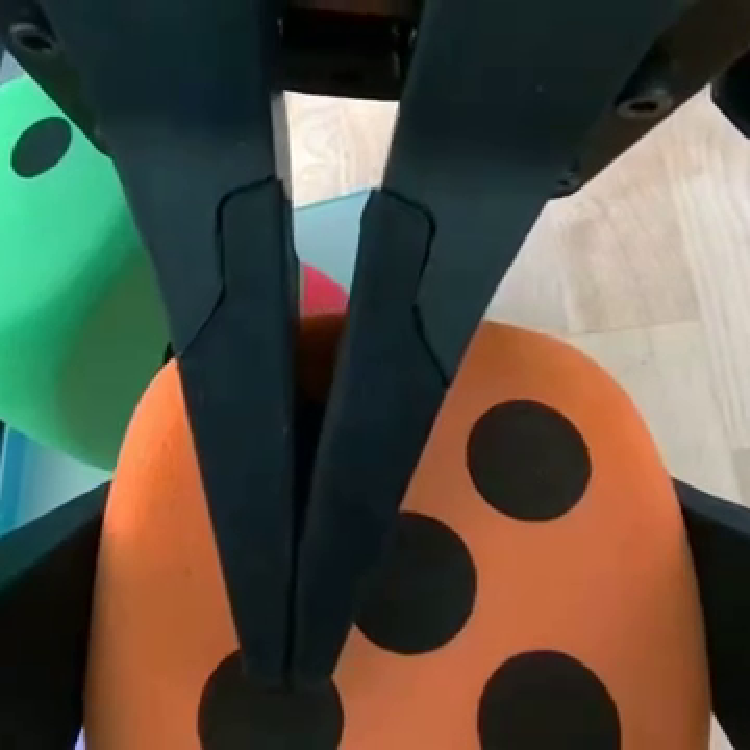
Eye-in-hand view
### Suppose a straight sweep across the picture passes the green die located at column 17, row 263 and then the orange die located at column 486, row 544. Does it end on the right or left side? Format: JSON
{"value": "right"}

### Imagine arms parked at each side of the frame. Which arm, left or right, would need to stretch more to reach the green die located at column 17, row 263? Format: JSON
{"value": "right"}

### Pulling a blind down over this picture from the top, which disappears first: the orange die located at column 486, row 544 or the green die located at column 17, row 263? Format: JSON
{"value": "the green die"}

